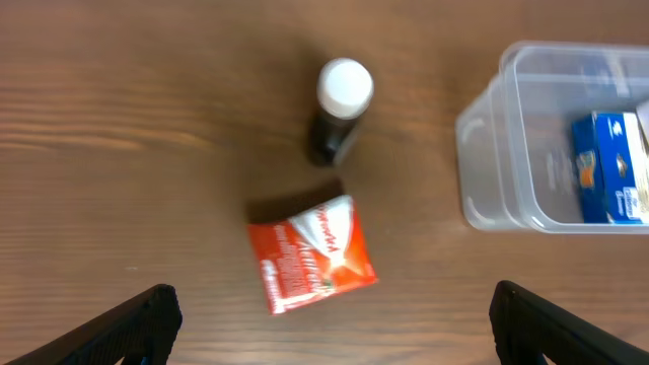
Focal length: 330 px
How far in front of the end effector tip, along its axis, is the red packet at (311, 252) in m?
0.126 m
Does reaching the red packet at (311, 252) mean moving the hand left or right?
Left
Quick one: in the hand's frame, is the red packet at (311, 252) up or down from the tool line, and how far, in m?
Down by 0.081 m
